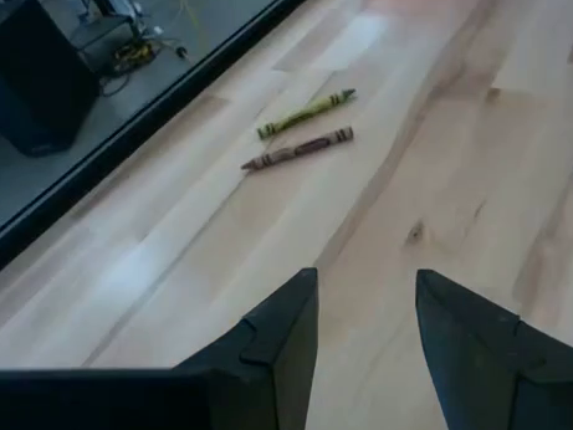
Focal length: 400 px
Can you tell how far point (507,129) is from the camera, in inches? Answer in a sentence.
Point (507,129) appears at a camera distance of 10.6 inches.
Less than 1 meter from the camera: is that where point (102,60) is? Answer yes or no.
no
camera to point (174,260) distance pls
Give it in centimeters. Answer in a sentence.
The distance between the lens and point (174,260) is 28.6 centimeters.
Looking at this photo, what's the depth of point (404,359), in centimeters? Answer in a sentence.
Along the camera's viewing axis, point (404,359) is 19.3 centimeters out.
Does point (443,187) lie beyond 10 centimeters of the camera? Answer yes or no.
yes
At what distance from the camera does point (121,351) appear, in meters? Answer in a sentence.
The z-distance from the camera to point (121,351) is 0.251 meters.
